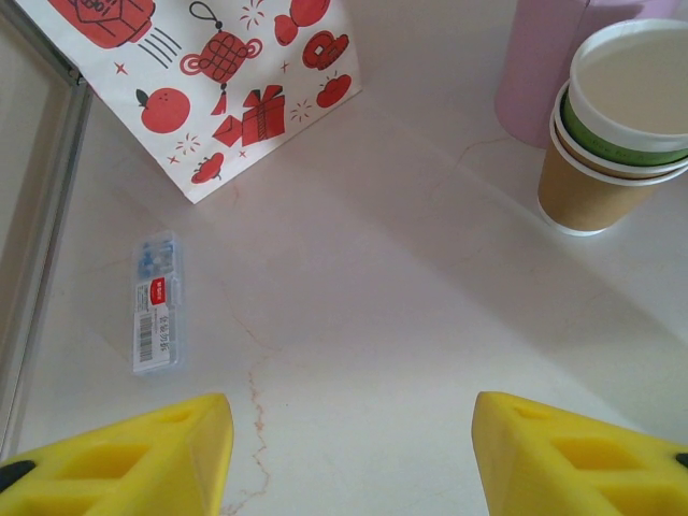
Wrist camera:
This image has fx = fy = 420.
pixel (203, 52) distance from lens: 29.8 centimetres.
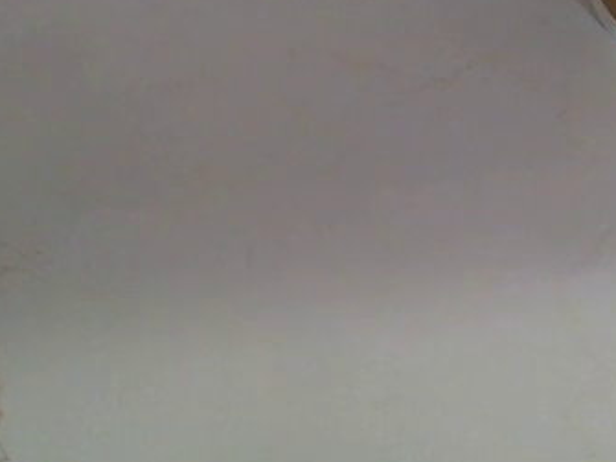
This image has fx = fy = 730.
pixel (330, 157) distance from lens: 27.9 centimetres.
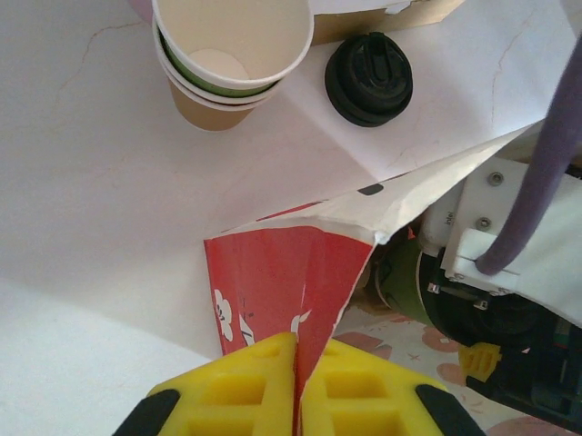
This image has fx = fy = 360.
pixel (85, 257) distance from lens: 27.5 centimetres.
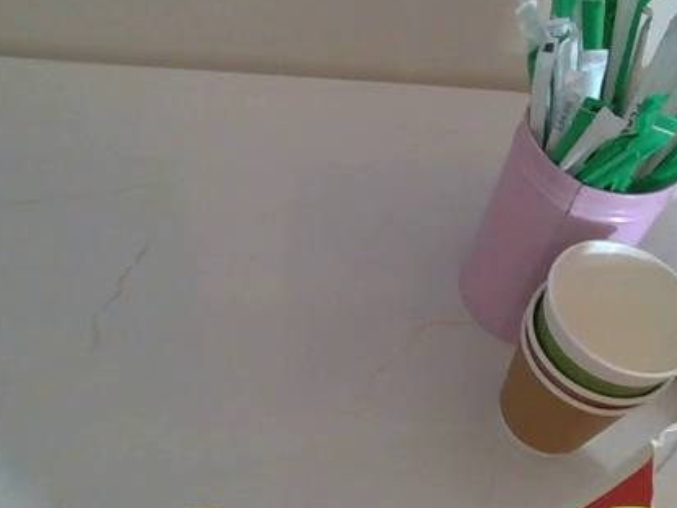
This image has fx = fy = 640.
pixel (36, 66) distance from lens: 60.5 centimetres.
